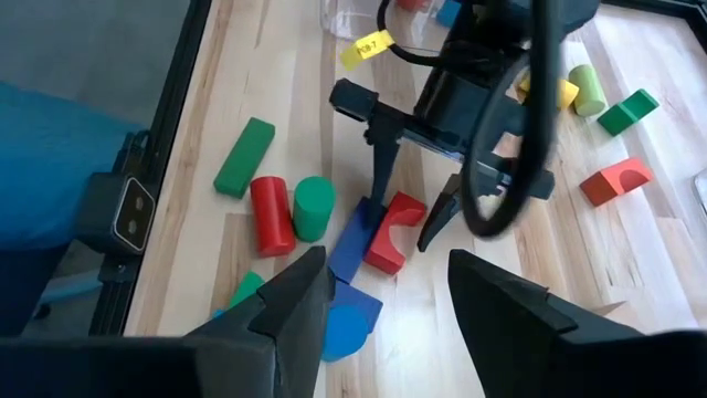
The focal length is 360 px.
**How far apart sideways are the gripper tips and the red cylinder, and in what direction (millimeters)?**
left 79 mm

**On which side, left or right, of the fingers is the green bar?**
left

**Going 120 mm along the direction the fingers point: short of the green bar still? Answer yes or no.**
yes

